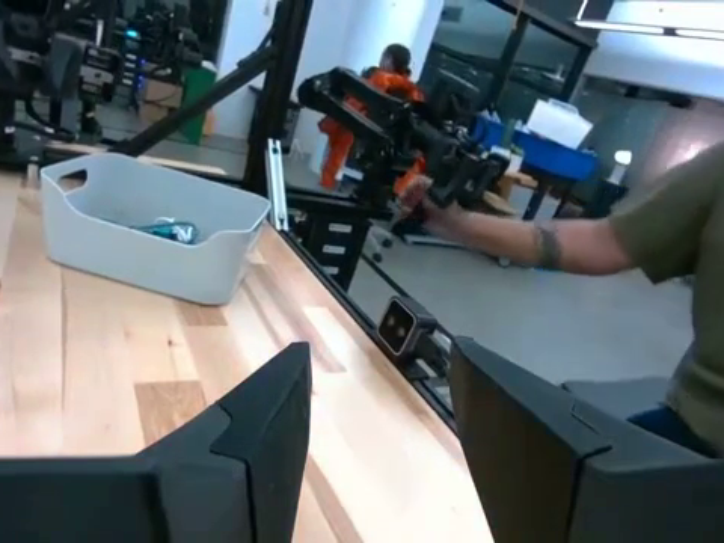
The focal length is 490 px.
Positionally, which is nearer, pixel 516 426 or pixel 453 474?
pixel 516 426

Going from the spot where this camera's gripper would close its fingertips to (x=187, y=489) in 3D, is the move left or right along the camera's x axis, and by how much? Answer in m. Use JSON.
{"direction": "left", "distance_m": 0.018}

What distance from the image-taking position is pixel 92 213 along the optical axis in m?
0.507

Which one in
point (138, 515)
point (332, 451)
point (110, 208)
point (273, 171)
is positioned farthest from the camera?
point (273, 171)

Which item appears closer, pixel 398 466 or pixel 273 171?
pixel 398 466

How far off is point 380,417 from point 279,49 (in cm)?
57.6

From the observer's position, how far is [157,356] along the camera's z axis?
0.344 meters

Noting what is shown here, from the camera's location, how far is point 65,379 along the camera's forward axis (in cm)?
29.8

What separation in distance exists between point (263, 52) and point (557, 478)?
29.37 inches

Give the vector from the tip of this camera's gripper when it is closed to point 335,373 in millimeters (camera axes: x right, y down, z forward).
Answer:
(-25, 62, 282)

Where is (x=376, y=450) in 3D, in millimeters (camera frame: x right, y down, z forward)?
(9, 120, 326)

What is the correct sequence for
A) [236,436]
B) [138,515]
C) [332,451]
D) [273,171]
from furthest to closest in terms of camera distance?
[273,171], [332,451], [236,436], [138,515]

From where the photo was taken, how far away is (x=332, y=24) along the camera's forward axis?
12.518ft

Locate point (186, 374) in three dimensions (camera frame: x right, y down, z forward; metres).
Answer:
(-0.125, 0.073, 0.337)

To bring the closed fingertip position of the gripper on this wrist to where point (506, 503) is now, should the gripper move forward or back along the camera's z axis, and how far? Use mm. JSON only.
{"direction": "back", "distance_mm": 30}

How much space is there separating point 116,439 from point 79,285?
7.20 inches

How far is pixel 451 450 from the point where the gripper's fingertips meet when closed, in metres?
0.271

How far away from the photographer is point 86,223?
0.407 meters

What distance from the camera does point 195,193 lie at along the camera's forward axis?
21.55 inches

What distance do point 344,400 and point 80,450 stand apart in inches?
6.99

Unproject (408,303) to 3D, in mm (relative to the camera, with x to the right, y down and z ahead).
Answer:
(41, 30, 453)

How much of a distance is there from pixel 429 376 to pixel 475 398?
35.0cm

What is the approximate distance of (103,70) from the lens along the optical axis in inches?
20.18

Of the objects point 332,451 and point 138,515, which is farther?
point 332,451

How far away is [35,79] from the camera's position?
463 millimetres

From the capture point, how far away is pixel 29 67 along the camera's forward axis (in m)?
0.458

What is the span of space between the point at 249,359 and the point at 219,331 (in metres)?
0.043
